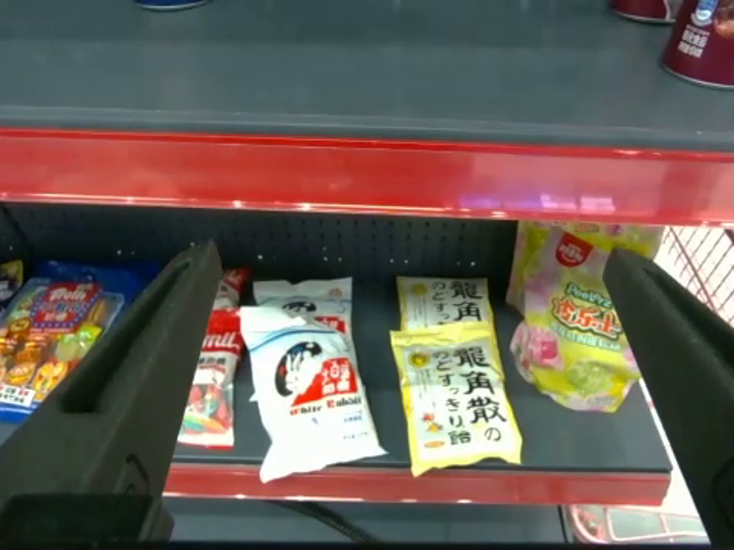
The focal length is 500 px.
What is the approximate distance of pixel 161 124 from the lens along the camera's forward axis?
0.862 feet

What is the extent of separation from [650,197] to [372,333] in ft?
1.386

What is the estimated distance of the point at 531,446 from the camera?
0.540m

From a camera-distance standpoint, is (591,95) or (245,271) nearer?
(591,95)

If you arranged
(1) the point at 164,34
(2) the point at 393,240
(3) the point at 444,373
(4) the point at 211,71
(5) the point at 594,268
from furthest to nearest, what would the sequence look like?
1. (2) the point at 393,240
2. (3) the point at 444,373
3. (5) the point at 594,268
4. (1) the point at 164,34
5. (4) the point at 211,71

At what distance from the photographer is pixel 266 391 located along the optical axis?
552mm

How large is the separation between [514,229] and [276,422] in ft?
1.235

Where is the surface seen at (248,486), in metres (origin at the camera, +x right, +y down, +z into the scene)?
(-0.124, 0.224, 0.530)

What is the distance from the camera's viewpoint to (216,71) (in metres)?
0.310

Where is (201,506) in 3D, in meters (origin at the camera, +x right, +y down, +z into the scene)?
(-0.271, 0.381, 0.827)

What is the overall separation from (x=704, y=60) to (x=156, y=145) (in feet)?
1.020

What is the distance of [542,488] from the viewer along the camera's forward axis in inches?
20.75

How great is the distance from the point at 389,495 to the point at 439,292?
258 millimetres

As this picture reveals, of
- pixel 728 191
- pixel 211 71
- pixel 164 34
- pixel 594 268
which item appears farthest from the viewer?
pixel 594 268

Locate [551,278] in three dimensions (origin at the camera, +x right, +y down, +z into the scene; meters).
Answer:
(0.194, 0.005, 0.525)

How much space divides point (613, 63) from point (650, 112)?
0.068 metres

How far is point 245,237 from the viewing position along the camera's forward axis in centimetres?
66.6

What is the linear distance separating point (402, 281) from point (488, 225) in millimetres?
134

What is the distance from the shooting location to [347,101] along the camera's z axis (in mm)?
278

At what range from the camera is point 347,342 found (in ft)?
1.979

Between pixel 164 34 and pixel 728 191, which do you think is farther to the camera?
pixel 164 34

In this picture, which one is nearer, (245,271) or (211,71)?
(211,71)

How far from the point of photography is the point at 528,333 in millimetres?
568
